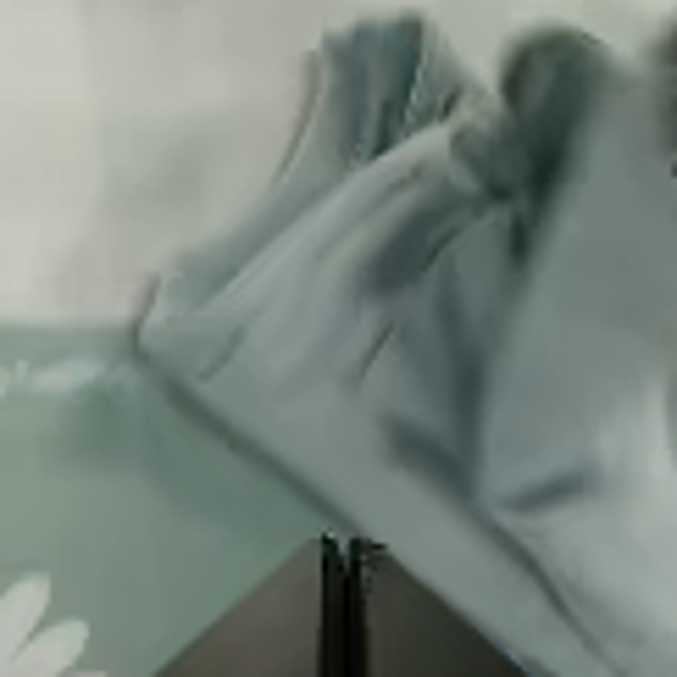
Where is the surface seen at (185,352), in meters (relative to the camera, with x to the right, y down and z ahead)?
(-0.052, 0.005, 0.455)

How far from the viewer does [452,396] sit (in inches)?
19.87

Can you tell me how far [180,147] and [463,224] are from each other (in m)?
0.119

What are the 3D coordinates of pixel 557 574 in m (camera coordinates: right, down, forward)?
(0.084, 0.091, 0.509)

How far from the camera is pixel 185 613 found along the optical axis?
433mm

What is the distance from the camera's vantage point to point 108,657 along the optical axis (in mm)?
416

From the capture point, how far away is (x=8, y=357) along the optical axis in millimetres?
425

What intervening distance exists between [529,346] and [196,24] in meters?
0.178

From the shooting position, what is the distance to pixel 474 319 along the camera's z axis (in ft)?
1.701

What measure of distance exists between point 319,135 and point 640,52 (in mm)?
179

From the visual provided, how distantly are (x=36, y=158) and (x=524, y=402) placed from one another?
207mm

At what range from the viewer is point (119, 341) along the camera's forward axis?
444 mm

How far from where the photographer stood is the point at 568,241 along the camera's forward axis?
1.809 ft

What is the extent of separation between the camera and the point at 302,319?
1.578ft

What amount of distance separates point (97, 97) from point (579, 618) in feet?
0.865

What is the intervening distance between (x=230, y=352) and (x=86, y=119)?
93mm

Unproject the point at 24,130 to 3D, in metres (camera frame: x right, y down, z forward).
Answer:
(-0.104, -0.069, 0.446)

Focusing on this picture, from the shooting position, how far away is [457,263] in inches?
20.50
